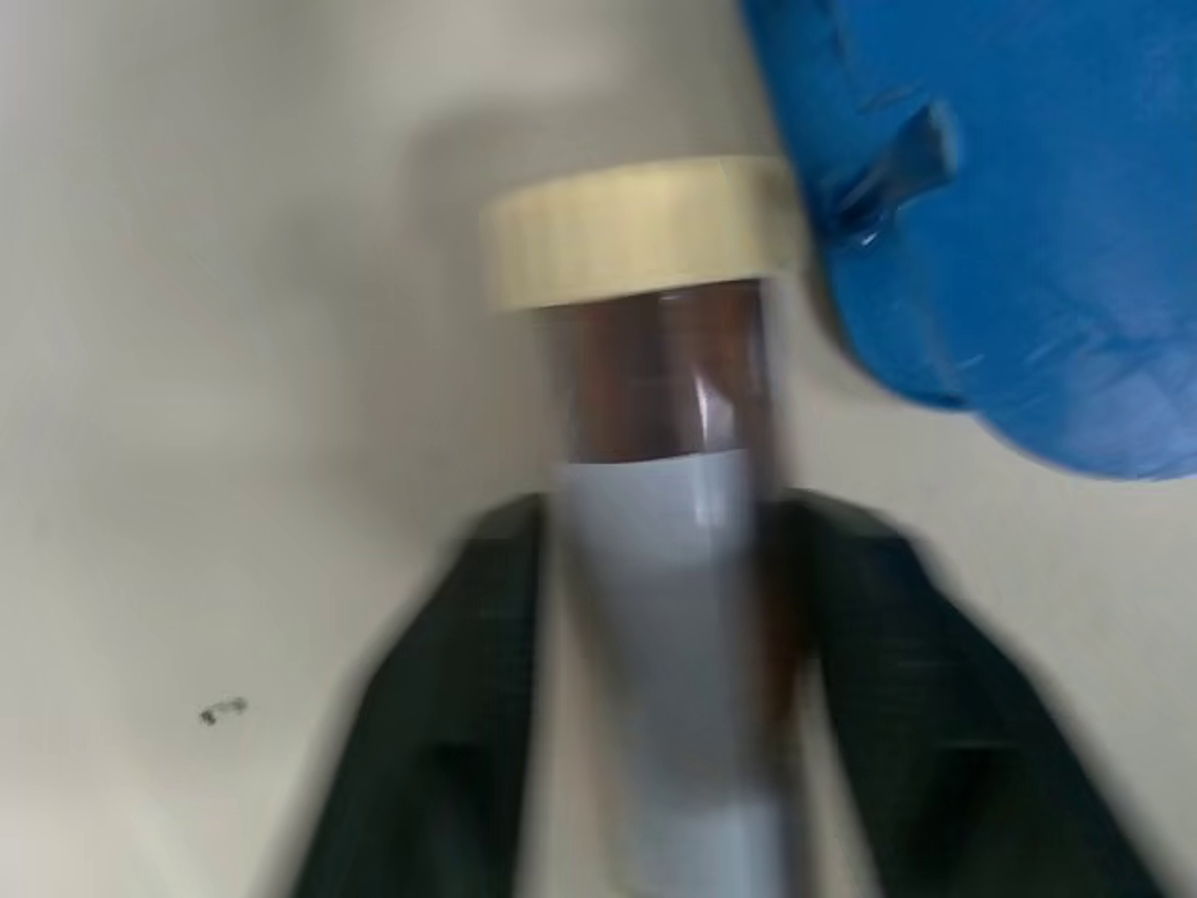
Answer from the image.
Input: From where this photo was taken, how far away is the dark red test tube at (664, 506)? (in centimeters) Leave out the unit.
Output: 8.4
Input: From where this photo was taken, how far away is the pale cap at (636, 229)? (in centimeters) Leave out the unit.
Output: 7.6
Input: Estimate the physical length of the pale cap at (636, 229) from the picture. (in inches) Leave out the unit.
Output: 1.4
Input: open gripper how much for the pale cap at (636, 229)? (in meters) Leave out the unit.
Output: 0.013
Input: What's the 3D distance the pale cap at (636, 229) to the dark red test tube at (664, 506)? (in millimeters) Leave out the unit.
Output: 30
